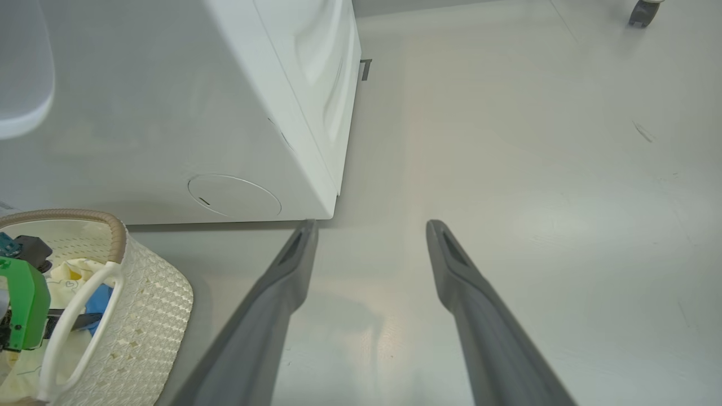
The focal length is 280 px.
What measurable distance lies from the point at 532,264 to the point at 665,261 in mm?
133

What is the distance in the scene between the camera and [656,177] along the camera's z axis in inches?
12.81

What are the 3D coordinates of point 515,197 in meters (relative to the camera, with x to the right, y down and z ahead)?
(0.196, -0.035, 0.344)

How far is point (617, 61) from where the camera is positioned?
453 millimetres

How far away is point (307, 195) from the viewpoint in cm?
30.0

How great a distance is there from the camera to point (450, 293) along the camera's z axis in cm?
8.5

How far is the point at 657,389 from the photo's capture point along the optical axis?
0.21m

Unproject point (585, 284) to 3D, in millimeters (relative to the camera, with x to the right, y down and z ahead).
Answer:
(229, 59, 273)

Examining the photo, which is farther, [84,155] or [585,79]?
[585,79]

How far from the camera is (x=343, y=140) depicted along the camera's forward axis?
39.7 centimetres

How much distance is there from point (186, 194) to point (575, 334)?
1.372ft

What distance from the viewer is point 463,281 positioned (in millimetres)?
79

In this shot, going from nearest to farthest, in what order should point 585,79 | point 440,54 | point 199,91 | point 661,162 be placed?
point 199,91 < point 661,162 < point 585,79 < point 440,54

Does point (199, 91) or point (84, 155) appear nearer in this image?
point (199, 91)

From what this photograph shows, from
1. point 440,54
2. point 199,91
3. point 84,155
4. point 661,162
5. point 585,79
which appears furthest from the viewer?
point 440,54

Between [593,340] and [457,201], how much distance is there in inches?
7.74

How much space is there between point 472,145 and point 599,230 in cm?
19.1

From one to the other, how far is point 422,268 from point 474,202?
0.372 feet

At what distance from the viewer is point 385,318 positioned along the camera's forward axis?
0.29m

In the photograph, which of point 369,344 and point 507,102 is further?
point 507,102

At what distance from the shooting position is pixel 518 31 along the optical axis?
0.55 meters

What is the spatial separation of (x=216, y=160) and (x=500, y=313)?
26.4cm

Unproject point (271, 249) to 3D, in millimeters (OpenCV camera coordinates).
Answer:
(-116, 32, 370)
